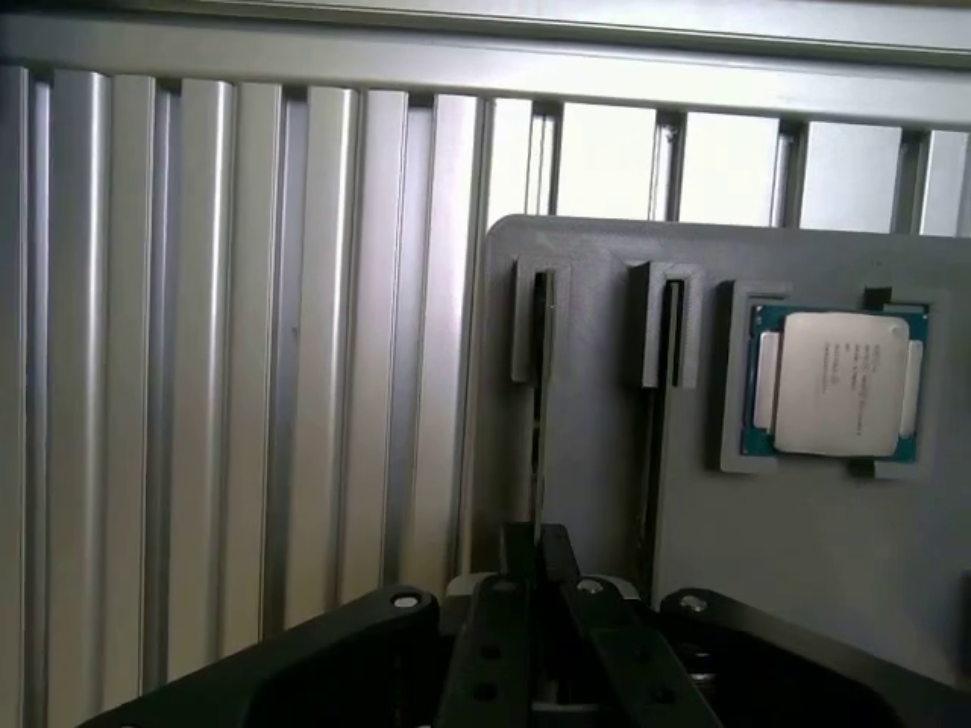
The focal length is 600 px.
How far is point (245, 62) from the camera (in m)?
0.186
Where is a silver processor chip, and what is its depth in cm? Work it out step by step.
Position in the image: (844, 360)
Edges: (836, 456), (847, 312)
Span in the image = √((847 − 836)² + (456 − 312)²) = 144 px
Physical span ≈ 4.2 cm
Depth = focal length × physical span / span in the image = 600 × 4.2 / 144 = 17.5 cm
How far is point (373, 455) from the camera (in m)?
0.195
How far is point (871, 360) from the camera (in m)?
0.172
